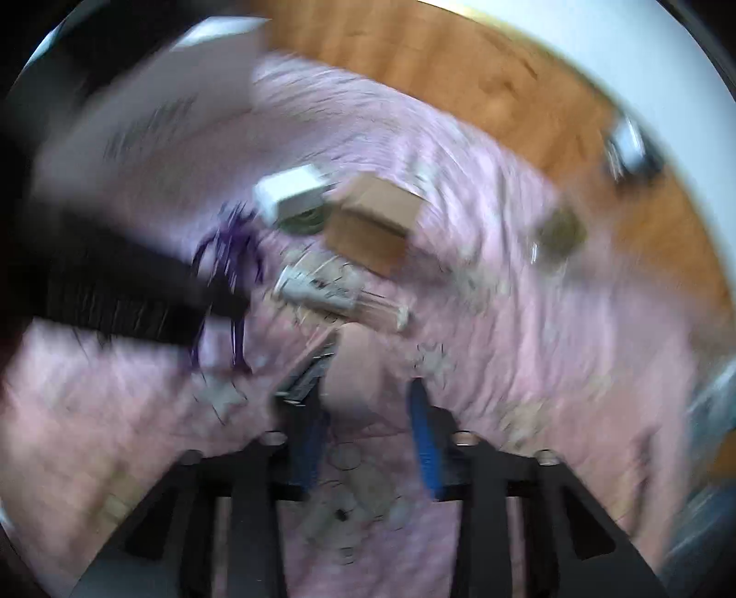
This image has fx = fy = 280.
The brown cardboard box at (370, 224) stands 4.4 centimeters high.
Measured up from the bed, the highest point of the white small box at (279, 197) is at 2.8 centimeters.
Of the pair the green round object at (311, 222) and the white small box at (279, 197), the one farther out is the green round object.
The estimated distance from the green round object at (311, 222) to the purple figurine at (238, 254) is 5.8 centimeters.
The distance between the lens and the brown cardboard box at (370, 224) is 16.0 centimeters.
